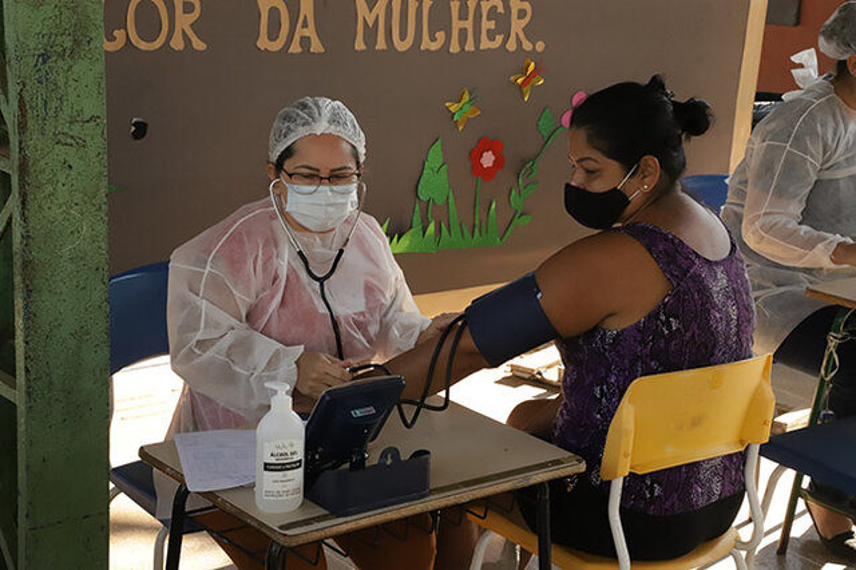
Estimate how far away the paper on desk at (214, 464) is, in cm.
214.3
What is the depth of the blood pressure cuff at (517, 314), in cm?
239.3
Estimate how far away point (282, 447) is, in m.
1.927
